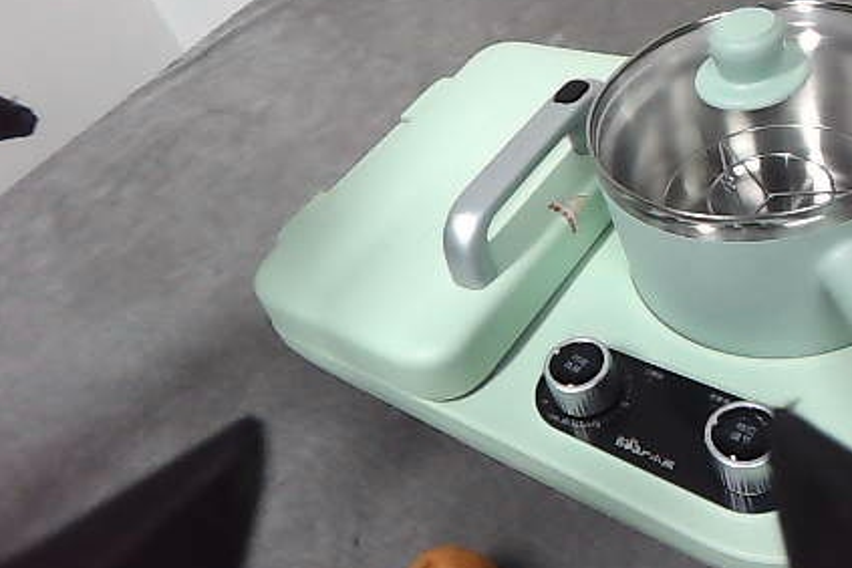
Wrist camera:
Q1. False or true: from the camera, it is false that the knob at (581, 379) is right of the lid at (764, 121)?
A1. true

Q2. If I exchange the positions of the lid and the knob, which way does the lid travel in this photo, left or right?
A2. left

